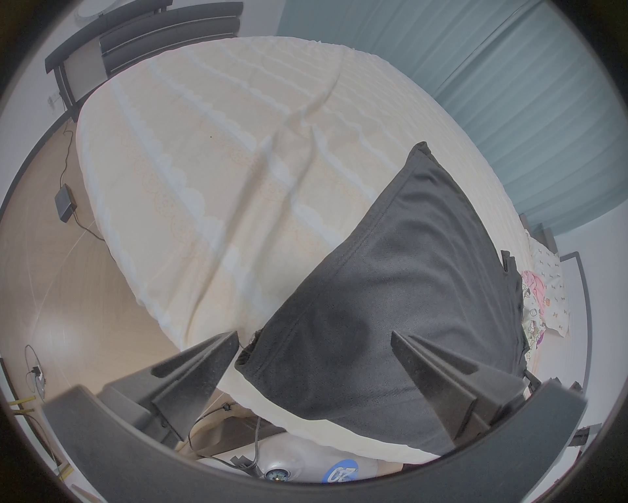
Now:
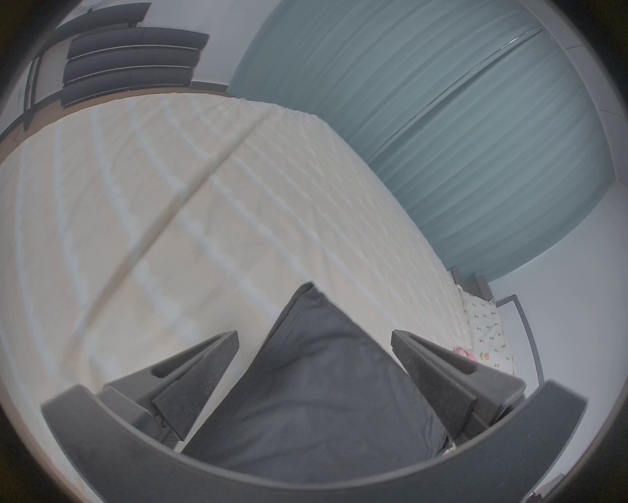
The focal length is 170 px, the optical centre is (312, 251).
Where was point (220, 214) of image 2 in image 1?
[356, 99]
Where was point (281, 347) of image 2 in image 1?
[417, 169]
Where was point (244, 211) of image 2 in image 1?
[368, 101]
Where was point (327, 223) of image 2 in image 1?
[418, 124]
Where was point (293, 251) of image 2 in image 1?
[405, 128]
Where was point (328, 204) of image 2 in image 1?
[414, 114]
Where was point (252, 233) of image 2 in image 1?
[379, 112]
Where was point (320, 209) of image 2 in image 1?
[411, 114]
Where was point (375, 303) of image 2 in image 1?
[462, 184]
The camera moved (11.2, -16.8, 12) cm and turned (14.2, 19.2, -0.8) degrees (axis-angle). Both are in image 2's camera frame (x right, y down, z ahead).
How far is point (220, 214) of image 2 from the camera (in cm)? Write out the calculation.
In image 1: (356, 99)
Lens distortion: too large to triangulate
Depth ~ 20.7 cm
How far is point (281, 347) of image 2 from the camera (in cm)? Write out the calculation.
In image 1: (417, 169)
Lens distortion: too large to triangulate
Depth ~ 17.0 cm
